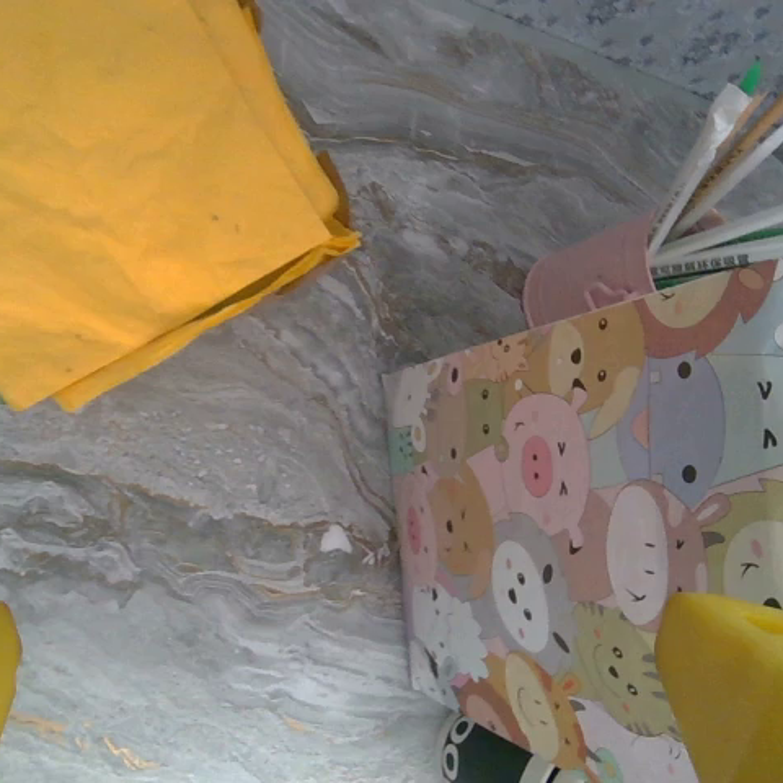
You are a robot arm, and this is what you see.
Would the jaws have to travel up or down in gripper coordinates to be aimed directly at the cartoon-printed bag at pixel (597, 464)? down
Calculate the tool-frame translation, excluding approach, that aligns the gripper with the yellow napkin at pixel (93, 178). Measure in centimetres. 12.2 centimetres to the left, 3.0 centimetres up
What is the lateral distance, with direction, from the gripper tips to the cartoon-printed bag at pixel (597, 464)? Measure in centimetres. 10.6 centimetres to the right
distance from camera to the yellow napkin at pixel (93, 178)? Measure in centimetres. around 32.4 centimetres
